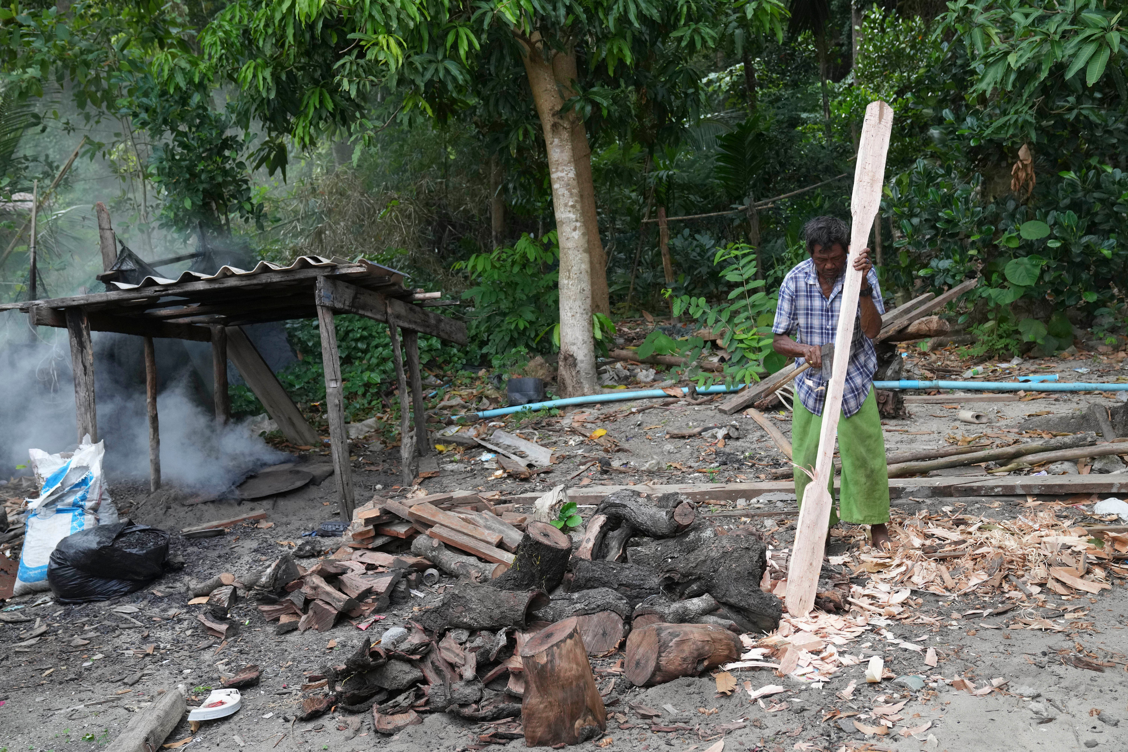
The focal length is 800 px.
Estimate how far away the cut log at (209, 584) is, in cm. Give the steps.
Endpoints: (190, 594), (235, 576)
Actual size ≈ 30.8 cm
Apparent size = √((235 − 190)² + (594 − 576)²) = 48 px
Distance from the camera = focal length × actual size / apparent size = 800 × 30.8 / 48 = 513.3 cm
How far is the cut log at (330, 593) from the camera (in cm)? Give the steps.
Endpoints: (304, 582), (358, 606)
Actual size ≈ 33.5 cm
Apparent size = √((358 − 304)² + (606 − 582)²) = 59 px
Distance from the camera = focal length × actual size / apparent size = 800 × 33.5 / 59 = 454.2 cm
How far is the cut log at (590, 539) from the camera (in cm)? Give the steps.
Endpoints: (603, 514), (581, 559)
Actual size ≈ 28.5 cm
Apparent size = √((603 − 581)² + (559 − 514)²) = 50 px
Distance from the camera = focal length × actual size / apparent size = 800 × 28.5 / 50 = 456.0 cm
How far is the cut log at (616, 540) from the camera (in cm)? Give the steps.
Endpoints: (626, 521), (605, 560)
Actual size ≈ 25.3 cm
Apparent size = √((626 − 605)² + (560 − 521)²) = 44 px
Distance from the camera = focal length × actual size / apparent size = 800 × 25.3 / 44 = 460.0 cm
